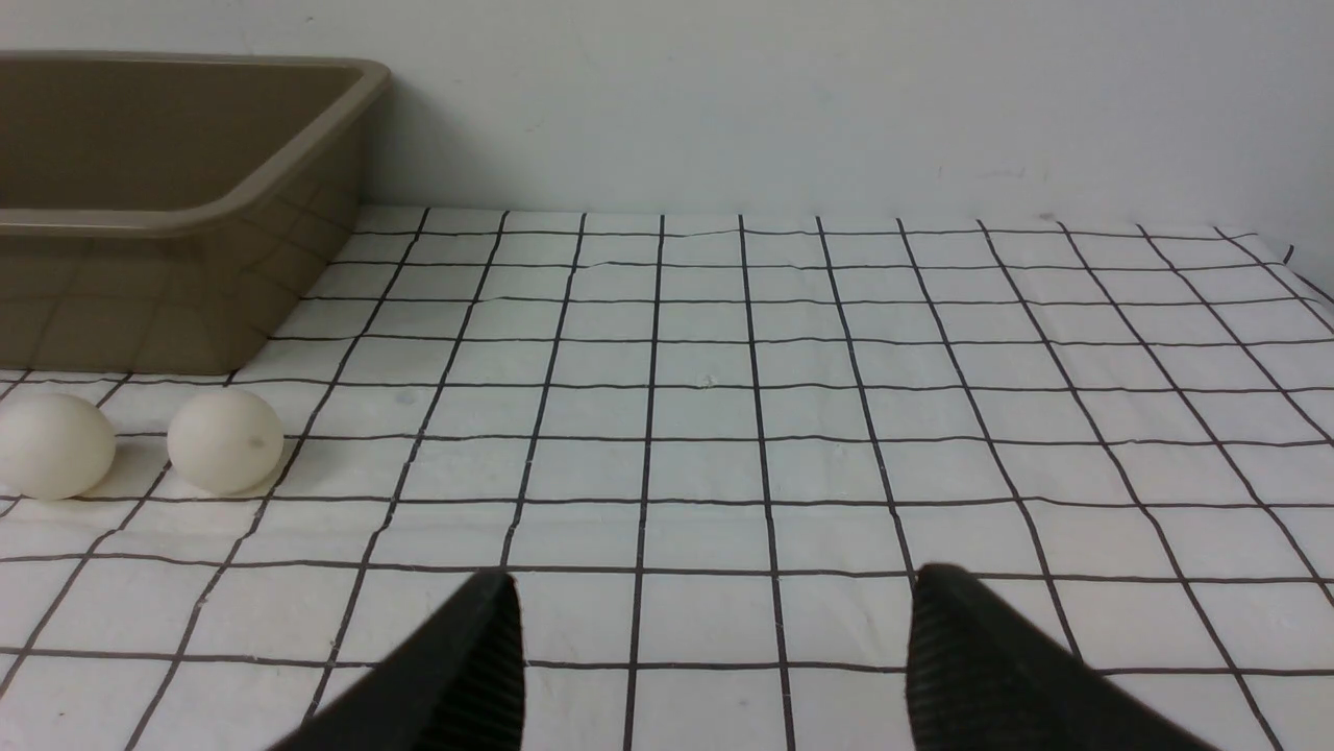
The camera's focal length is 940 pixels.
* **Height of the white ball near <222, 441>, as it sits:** 3.2 cm
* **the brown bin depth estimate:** 53.9 cm
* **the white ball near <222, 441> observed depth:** 35.5 cm
